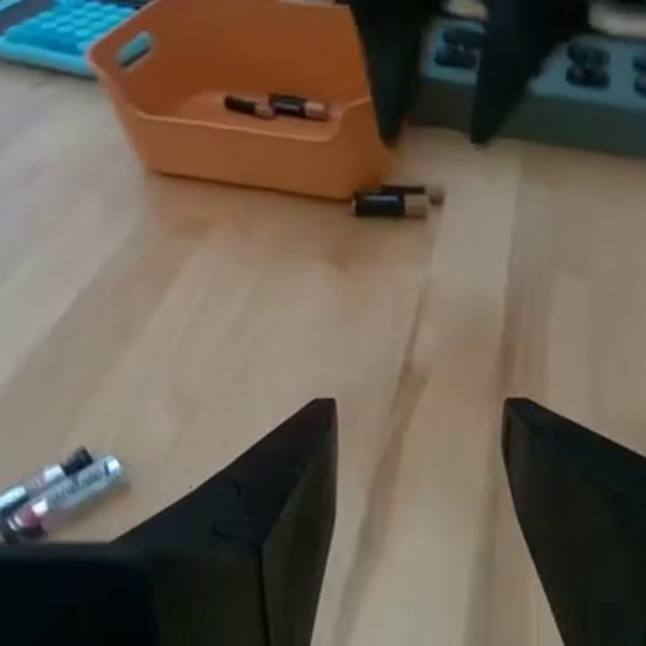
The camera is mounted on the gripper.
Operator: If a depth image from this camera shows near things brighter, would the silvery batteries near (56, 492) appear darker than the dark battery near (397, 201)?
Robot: No.
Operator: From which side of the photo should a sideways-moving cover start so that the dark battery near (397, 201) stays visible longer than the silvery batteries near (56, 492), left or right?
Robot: Left.
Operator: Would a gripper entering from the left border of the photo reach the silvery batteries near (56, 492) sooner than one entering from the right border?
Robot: Yes.
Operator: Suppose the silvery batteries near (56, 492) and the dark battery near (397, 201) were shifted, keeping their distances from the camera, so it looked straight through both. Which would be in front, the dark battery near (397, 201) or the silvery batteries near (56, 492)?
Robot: The silvery batteries.
